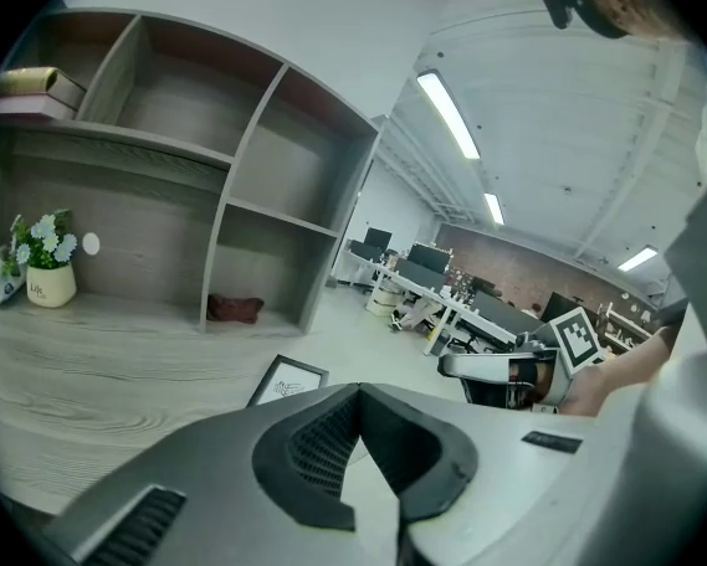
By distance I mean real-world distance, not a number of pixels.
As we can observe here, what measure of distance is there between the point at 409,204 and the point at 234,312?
4654 mm

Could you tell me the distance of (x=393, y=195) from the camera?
3.915 meters

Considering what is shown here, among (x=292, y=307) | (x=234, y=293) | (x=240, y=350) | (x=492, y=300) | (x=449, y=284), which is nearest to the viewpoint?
(x=240, y=350)

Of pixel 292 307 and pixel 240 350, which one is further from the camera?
pixel 292 307

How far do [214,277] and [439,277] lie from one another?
2360 millimetres

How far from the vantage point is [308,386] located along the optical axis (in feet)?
1.019

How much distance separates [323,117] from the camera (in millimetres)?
376

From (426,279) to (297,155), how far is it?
2.289 meters

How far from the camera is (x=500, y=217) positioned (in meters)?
3.135

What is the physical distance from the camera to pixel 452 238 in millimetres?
4998

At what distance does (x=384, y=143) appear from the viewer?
294.6 cm

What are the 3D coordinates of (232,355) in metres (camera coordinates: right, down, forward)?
(-0.236, 0.141, 0.316)

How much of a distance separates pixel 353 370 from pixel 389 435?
375 millimetres

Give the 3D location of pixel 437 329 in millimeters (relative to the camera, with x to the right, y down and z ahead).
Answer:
(1067, 590, 2193)

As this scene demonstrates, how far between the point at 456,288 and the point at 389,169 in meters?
2.902

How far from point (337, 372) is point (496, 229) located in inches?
215.81

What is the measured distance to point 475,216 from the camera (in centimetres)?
413.0

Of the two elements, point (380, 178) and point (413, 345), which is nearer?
point (413, 345)

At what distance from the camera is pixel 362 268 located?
4114 mm

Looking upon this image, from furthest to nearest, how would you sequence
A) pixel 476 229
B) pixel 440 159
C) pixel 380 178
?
pixel 476 229, pixel 380 178, pixel 440 159

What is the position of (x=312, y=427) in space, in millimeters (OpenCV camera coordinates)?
(-16, 56, 60)

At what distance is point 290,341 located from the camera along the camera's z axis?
0.435 metres

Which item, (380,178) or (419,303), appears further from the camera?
(380,178)
